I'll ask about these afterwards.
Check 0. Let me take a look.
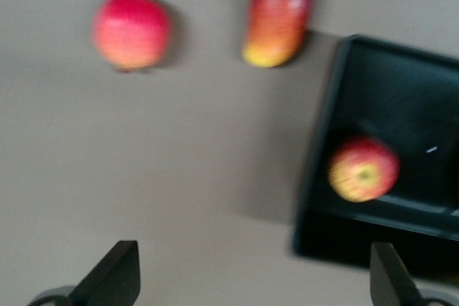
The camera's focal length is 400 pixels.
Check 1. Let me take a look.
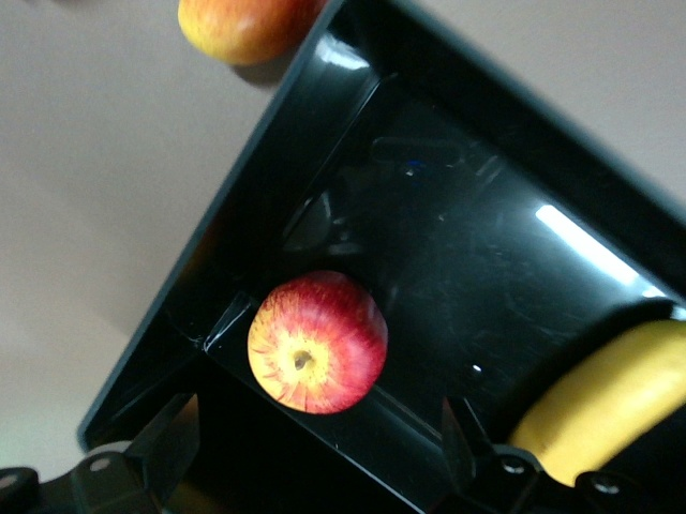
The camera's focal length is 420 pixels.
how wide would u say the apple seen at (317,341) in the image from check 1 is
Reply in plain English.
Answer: The breadth of the apple seen at (317,341) in the image from check 1 is about 0.067 m.
